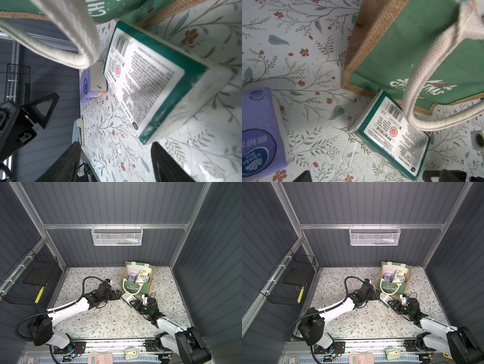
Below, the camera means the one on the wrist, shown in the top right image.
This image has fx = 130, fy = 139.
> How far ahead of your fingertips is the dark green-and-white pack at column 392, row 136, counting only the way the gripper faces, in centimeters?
11.2 centimeters
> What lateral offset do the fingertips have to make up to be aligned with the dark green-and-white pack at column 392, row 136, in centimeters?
3.0 centimeters to the right
